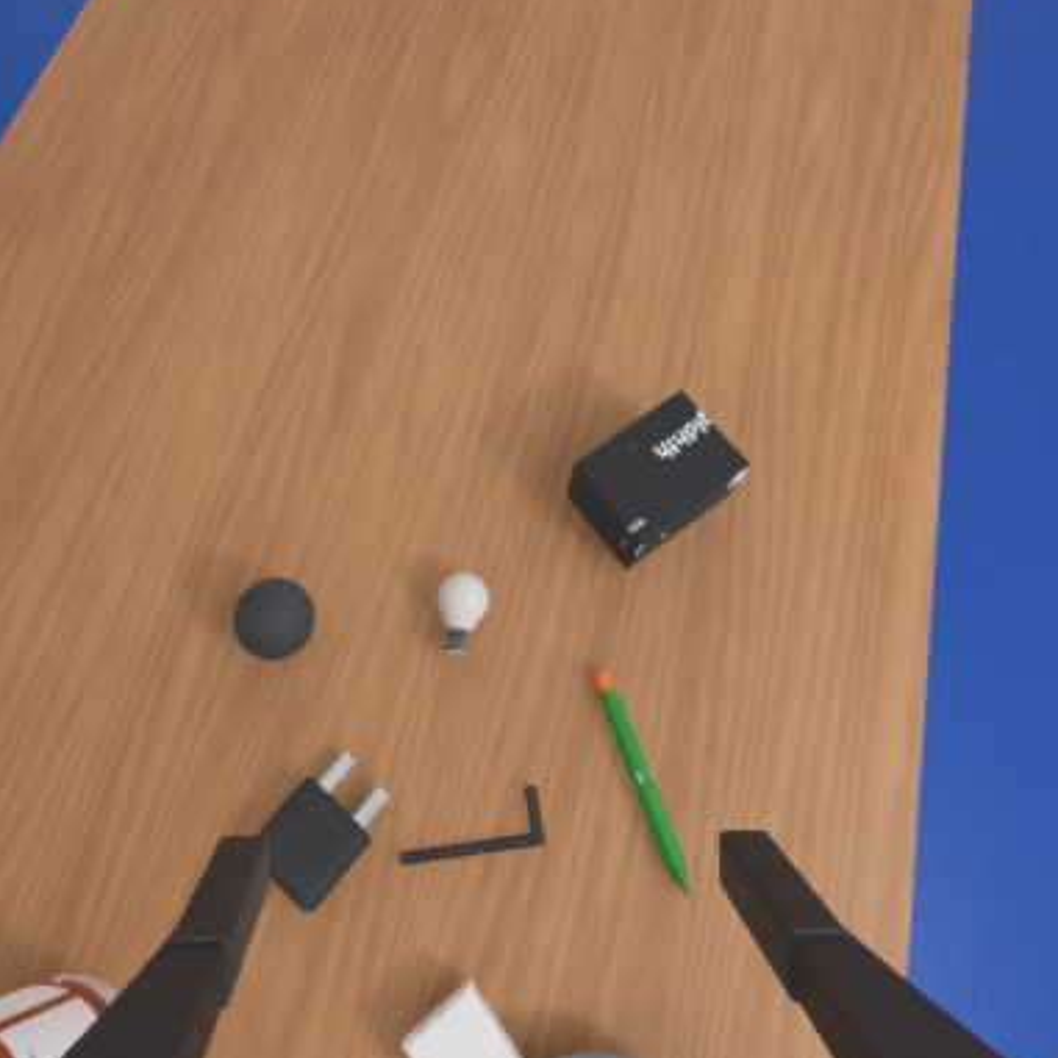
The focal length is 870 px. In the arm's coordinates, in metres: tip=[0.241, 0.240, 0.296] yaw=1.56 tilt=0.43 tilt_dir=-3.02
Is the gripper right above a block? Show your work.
Block: pixel (462, 1039)
Going straight down, the gripper lands at: (494, 828)
Gap right in the picture ≈ -0.015 m
Gap up in the picture ≈ -0.076 m
Picture right, in the arm's axes = (cos(yaw), sin(yaw)) = (cos(1.56), sin(1.56)) = (0.011, 1.000)
Picture up, in the arm's axes = (-sin(yaw), cos(yaw)) = (-1.000, 0.011)
Move = gap right · picture right + gap up · picture up = -0.015 · (0.011, 1.000) + (-0.076) · (-1.000, 0.011) = (0.076, -0.016) m
Goal = tip + move = (0.241, 0.240) + (0.076, -0.016) = (0.317, 0.224) m
Distance to move = √(0.076² + (-0.016)²) = 0.078 m
Lined up (within 0.02 m)? 0.078 ≥ 0.02, so no
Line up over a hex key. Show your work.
Hex key: pixel (490, 842)
Going straight down, the gripper lands at: (494, 828)
Gap right in the picture ≈ -0.002 m
Gap up in the picture ≈ -0.006 m
Picture right, in the arm's axes = (cos(yaw), sin(yaw)) = (cos(1.56), sin(1.56)) = (0.011, 1.000)
Picture up, in the arm's axes = (-sin(yaw), cos(yaw)) = (-1.000, 0.011)
Move = gap right · picture right + gap up · picture up = -0.002 · (0.011, 1.000) + (-0.006) · (-1.000, 0.011) = (0.006, -0.002) m
Goal = tip + move = (0.241, 0.240) + (0.006, -0.002) = (0.247, 0.238) m
Distance to move = √(0.006² + (-0.002)²) = 0.006 m
Lined up to begin with (within 0.02 m)? 0.006 < 0.02, so yes
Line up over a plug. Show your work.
Plug: pixel (317, 837)
Going straight down, the gripper lands at: (494, 828)
Gap right in the picture ≈ -0.079 m
Gap up in the picture ≈ -0.002 m
Picture right, in the arm's axes = (cos(yaw), sin(yaw)) = (cos(1.56), sin(1.56)) = (0.011, 1.000)
Picture up, in the arm's axes = (-sin(yaw), cos(yaw)) = (-1.000, 0.011)
Move = gap right · picture right + gap up · picture up = -0.079 · (0.011, 1.000) + (-0.002) · (-1.000, 0.011) = (0.001, -0.079) m
Goal = tip + move = (0.241, 0.240) + (0.001, -0.079) = (0.242, 0.161) m
Distance to move = √(0.001² + (-0.079)²) = 0.079 m
Lined up to begin with (within 0.02 m)? 0.079 ≥ 0.02, so no
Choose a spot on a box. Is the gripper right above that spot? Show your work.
Box: pixel (653, 479)
Going straight down, the gripper lands at: (494, 828)
Gap right in the picture ≈ 0.082 m
Gap up in the picture ≈ 0.150 m
Picture right, in the arm's axes = (cos(yaw), sin(yaw)) = (cos(1.56), sin(1.56)) = (0.011, 1.000)
Picture up, in the arm's axes = (-sin(yaw), cos(yaw)) = (-1.000, 0.011)
Move = gap right · picture right + gap up · picture up = 0.082 · (0.011, 1.000) + 0.150 · (-1.000, 0.011) = (-0.149, 0.084) m
Goal = tip + move = (0.241, 0.240) + (-0.149, 0.084) = (0.092, 0.324) m
Distance to move = √((-0.149)² + 0.084²) = 0.171 m
Lined up (within 0.02 m)? 0.171 ≥ 0.02, so no
